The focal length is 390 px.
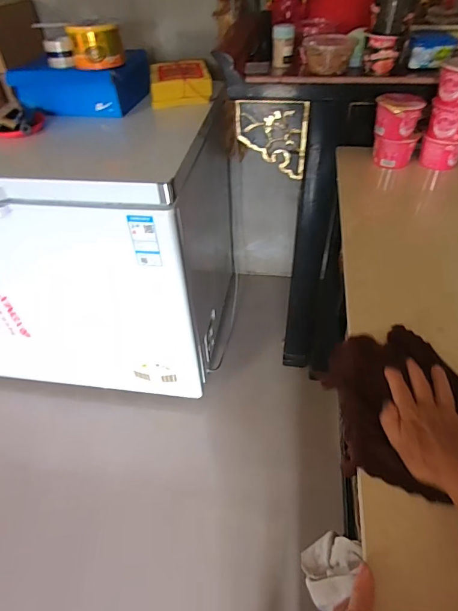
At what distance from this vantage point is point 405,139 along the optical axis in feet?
2.730

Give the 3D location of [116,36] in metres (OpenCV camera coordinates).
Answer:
(-0.302, -0.720, 1.051)

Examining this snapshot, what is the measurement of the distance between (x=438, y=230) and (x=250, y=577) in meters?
1.211

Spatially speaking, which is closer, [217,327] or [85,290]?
[85,290]

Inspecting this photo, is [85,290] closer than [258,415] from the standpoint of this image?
Yes

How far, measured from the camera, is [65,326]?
1361mm

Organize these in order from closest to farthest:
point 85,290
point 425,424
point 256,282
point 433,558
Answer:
point 433,558, point 425,424, point 85,290, point 256,282

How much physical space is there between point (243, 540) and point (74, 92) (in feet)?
5.014

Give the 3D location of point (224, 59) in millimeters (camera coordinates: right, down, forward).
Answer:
(-10, -566, 902)

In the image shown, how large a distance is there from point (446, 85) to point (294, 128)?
1.136 ft

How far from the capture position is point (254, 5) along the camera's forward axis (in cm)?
120.0

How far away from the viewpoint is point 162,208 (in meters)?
0.898

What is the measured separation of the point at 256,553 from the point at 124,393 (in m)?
0.755

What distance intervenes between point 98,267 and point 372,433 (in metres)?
1.093

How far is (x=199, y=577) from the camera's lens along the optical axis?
4.333 feet

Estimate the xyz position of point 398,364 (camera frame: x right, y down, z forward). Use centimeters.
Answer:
(21.3, 7.4, 49.3)

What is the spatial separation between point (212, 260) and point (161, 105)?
714mm

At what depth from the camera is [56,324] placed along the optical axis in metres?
1.345

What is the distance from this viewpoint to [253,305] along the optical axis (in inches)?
72.79

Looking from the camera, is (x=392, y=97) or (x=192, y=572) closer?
(x=392, y=97)

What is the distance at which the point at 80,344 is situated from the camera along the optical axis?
56.17 inches

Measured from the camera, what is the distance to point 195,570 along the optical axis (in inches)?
52.52

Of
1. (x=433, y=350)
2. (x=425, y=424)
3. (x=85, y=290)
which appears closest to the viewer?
(x=425, y=424)
